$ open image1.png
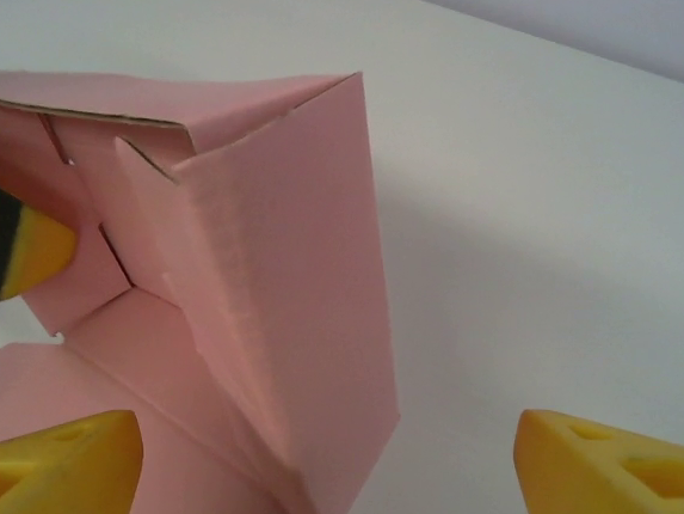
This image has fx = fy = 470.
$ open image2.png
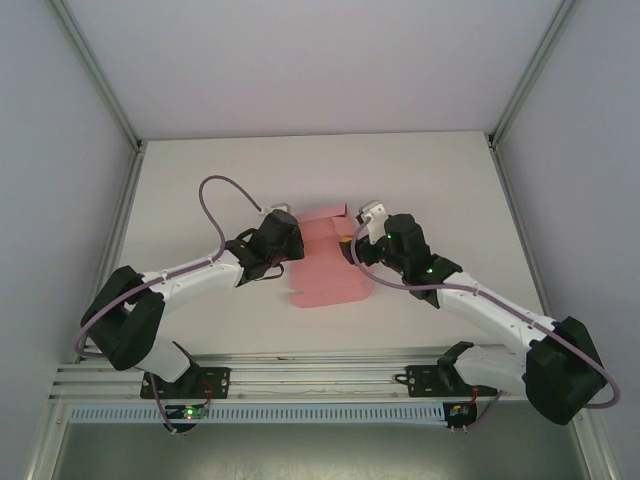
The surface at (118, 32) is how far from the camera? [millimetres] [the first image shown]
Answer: Approximately 447 mm.
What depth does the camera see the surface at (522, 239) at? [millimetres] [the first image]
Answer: It's roughly 319 mm from the lens.
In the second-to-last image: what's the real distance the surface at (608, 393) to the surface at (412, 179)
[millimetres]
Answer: ~184 mm
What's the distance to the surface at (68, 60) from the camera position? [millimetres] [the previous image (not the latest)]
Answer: 420 mm from the camera.
